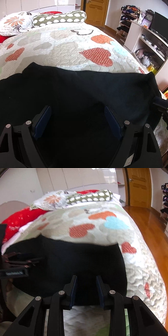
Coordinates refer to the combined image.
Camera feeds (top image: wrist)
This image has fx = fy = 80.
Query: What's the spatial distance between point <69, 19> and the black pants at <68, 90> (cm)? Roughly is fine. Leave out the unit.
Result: 57
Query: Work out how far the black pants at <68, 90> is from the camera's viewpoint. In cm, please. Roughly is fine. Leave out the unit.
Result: 13
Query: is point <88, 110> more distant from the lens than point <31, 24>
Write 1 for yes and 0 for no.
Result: 0
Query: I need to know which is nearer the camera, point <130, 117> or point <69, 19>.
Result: point <130, 117>
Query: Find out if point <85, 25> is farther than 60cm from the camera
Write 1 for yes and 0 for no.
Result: 0
